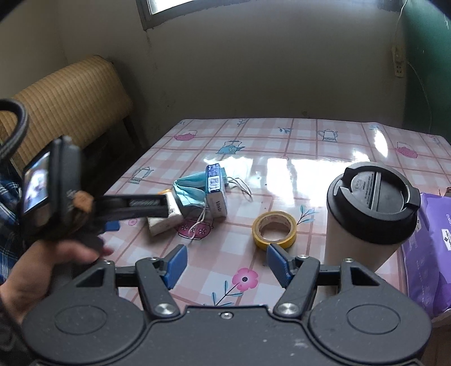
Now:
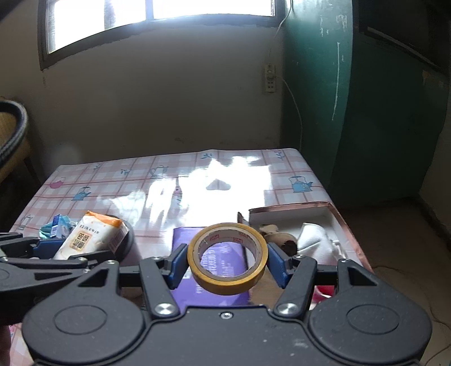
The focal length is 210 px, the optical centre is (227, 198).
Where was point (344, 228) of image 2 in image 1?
out of view
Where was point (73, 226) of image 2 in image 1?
[229, 182]
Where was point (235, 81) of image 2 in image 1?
[364, 60]
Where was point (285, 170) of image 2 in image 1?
[445, 156]
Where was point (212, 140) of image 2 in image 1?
[340, 118]
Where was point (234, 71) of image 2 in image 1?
[363, 50]
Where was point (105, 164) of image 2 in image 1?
[252, 120]
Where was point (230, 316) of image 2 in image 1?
on the gripper
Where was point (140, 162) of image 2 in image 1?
[299, 122]
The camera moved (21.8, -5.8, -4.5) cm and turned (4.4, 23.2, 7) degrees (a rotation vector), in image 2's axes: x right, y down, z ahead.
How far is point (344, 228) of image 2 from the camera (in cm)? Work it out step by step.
In image 1: out of view, so can't triangulate
Estimated depth ≈ 34.1 cm
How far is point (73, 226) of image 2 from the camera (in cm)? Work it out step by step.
In image 1: (229, 182)
Lens distortion: too large to triangulate
Estimated depth ≈ 40.2 cm
